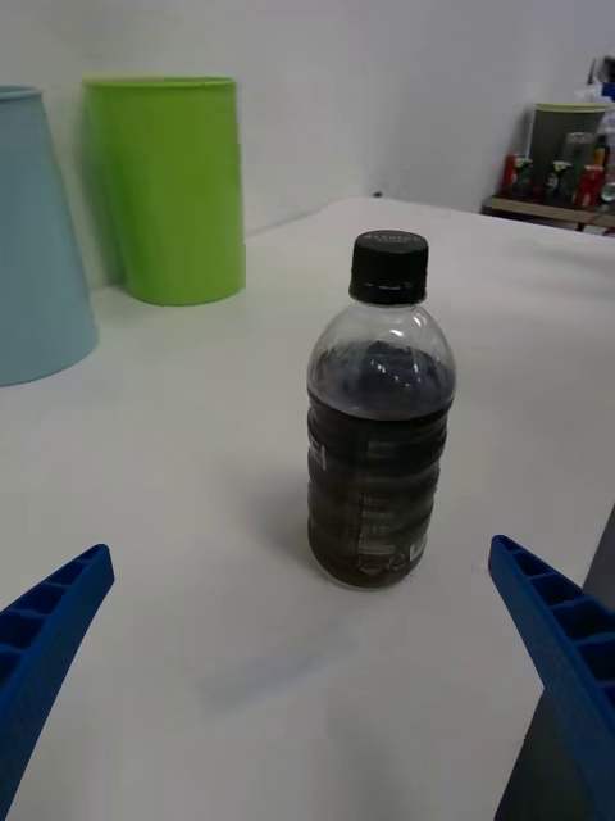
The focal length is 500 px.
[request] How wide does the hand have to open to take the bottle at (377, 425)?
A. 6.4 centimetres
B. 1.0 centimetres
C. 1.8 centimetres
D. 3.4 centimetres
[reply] A
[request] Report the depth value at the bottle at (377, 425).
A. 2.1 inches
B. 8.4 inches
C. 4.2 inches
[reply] B
